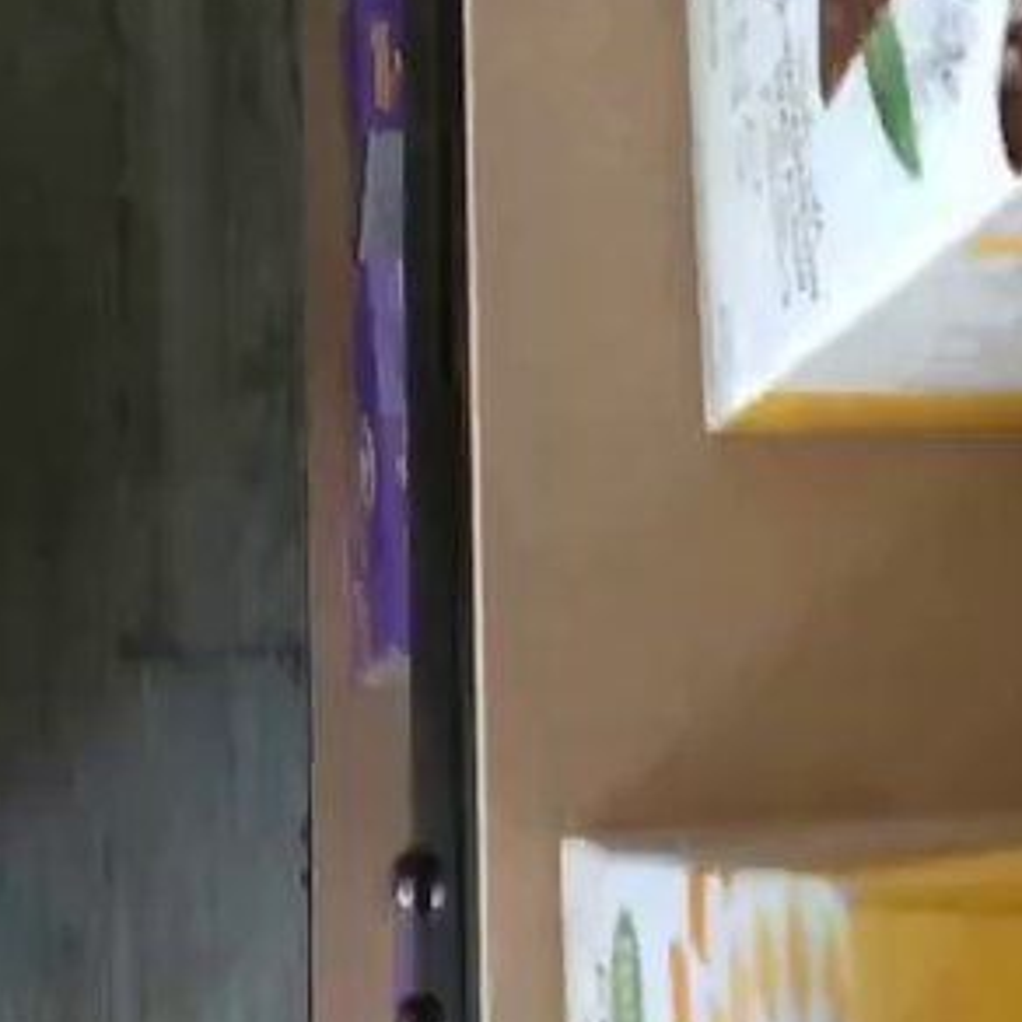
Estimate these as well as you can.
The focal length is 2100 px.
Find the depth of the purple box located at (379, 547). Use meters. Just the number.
0.743

